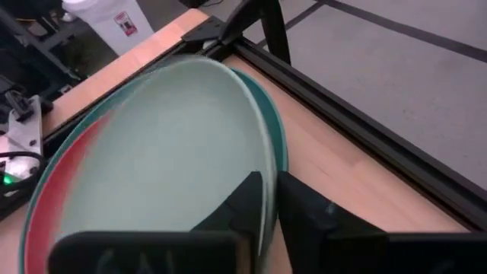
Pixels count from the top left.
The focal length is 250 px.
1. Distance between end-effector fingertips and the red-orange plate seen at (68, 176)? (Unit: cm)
About 23.8 centimetres straight-line.
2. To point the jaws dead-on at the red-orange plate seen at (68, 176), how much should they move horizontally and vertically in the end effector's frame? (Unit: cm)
Move 19.1 centimetres left and 6.8 centimetres down.
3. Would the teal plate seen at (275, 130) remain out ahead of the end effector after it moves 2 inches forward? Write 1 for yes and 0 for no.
1
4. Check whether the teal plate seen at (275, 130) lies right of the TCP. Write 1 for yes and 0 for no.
1
